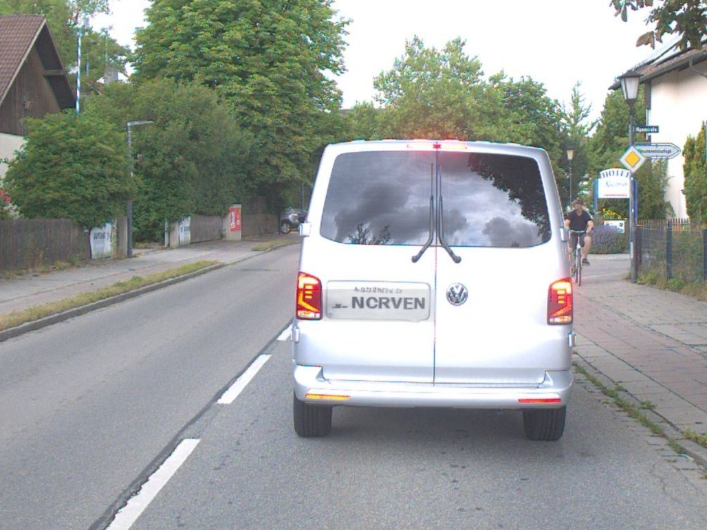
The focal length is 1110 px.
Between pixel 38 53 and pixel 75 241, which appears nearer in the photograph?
pixel 75 241

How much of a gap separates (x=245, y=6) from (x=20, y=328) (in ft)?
132

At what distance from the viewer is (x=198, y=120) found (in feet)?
129

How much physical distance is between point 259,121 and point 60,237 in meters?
25.4

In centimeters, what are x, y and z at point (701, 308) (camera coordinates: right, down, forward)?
(519, 62, 1640)

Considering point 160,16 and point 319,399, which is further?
point 160,16

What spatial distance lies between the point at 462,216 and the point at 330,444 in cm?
155

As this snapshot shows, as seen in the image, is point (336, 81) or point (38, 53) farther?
point (336, 81)

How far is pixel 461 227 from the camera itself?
22.3ft

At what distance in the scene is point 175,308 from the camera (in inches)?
686

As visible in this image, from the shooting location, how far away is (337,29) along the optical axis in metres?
56.8

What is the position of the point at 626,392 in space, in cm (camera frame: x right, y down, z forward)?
(237, 105, 959)

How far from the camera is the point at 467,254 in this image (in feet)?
23.2

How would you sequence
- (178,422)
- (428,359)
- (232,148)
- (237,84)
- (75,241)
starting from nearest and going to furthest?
(428,359), (178,422), (75,241), (232,148), (237,84)

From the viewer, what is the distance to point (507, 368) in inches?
268

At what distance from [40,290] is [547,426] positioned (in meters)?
14.5

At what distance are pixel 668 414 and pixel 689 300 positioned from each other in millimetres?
9707

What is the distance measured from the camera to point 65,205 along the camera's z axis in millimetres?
27142

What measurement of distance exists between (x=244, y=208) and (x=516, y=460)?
46104mm

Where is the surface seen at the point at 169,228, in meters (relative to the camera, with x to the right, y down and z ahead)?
(-6.56, -1.26, 39.92)

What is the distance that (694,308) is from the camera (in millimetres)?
16474

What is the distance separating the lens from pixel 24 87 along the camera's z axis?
4660 cm

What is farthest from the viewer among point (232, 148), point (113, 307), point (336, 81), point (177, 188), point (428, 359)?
point (336, 81)
